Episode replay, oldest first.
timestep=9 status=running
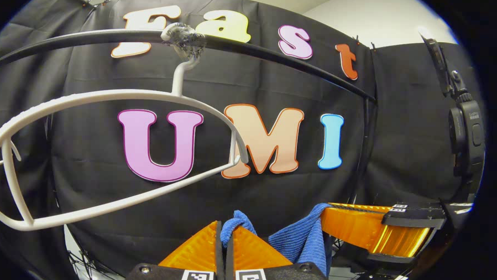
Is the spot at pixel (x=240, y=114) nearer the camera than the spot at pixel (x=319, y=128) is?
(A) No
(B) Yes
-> (B)
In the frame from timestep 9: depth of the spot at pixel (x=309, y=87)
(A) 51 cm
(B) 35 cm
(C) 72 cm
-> (C)
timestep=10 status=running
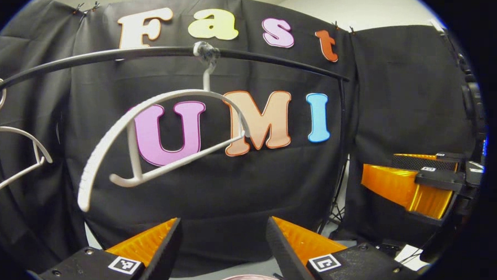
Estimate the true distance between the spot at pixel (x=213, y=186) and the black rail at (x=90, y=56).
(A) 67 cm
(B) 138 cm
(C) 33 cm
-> (A)
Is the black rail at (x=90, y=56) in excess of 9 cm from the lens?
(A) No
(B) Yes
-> (B)
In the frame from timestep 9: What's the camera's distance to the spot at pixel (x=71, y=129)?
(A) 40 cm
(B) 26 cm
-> (A)
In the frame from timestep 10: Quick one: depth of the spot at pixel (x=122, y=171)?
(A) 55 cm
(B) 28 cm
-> (A)
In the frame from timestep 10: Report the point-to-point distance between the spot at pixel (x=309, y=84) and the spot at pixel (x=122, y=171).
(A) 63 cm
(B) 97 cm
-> (B)
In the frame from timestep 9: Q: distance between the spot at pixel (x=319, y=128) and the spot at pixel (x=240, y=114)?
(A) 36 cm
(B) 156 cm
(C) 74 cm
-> (A)
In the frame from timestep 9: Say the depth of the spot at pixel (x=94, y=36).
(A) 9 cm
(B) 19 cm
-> (A)
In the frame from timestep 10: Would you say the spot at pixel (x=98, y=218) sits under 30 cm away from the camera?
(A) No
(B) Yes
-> (A)
